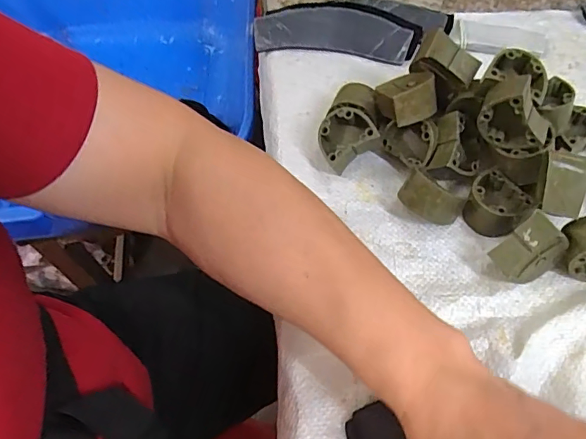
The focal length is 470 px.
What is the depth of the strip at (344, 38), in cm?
46.4
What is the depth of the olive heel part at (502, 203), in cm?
35.7
